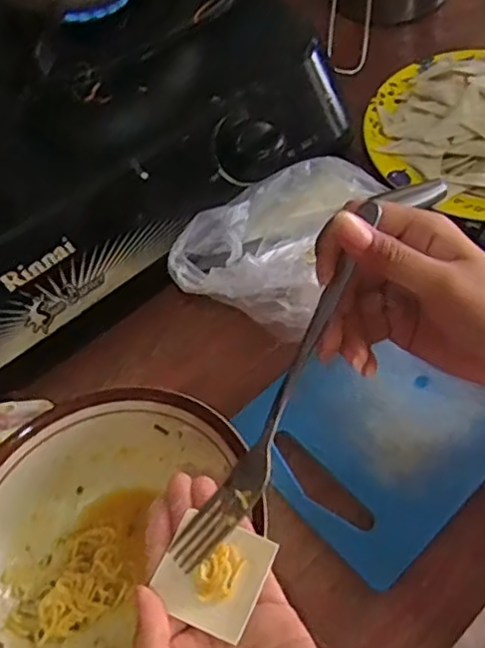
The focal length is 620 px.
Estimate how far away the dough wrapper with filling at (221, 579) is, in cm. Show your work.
Edge pixels: (239, 526), (192, 626)
Physical size ≈ 5.1 cm
Size in the image = √((239 - 192)² + (626 - 526)²) = 110 px
Distance = focal length · physical size / size in the image = 620 · 5.1 / 110 = 28.7 cm
